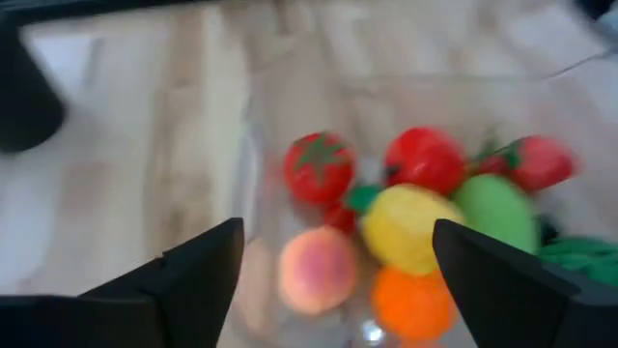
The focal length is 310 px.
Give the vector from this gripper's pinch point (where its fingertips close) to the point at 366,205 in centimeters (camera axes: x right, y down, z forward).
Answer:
(2.6, 0.0, 9.9)

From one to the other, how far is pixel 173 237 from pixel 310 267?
124 millimetres

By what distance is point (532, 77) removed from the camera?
13.15 inches

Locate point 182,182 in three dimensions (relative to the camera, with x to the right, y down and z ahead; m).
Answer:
(-0.113, 0.004, 0.274)

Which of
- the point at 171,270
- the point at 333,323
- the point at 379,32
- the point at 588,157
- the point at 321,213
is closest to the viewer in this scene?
the point at 171,270

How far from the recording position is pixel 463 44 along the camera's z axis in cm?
36.1

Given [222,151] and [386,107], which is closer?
[222,151]

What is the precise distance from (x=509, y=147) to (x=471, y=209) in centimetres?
6.8

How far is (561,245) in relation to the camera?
19.7 cm

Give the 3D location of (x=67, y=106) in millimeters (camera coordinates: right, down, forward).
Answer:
(-250, -72, 316)

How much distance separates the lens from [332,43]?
364 mm

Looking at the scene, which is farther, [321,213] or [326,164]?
[321,213]

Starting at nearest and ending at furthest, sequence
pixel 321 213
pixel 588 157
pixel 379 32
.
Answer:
1. pixel 321 213
2. pixel 588 157
3. pixel 379 32

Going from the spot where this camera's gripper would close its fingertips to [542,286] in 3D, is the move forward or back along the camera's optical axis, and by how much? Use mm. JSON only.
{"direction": "back", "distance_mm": 47}

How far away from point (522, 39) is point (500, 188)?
0.840 feet

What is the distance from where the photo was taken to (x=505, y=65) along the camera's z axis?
13.54 inches

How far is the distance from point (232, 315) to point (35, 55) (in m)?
0.278

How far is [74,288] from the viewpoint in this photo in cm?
22.9

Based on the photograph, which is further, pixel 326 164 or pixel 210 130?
pixel 210 130

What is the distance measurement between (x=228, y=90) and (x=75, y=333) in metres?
0.314

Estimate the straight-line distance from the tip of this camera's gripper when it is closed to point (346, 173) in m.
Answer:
0.120

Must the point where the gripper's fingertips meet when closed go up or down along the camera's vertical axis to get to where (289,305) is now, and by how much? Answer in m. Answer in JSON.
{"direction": "down", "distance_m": 0.073}

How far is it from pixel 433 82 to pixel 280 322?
277 mm

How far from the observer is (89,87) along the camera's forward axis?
13.01 inches

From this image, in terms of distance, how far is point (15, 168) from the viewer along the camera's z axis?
0.922 ft

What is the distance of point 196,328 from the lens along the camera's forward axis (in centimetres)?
7.2

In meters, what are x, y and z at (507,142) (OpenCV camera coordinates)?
(0.184, -0.032, 0.292)
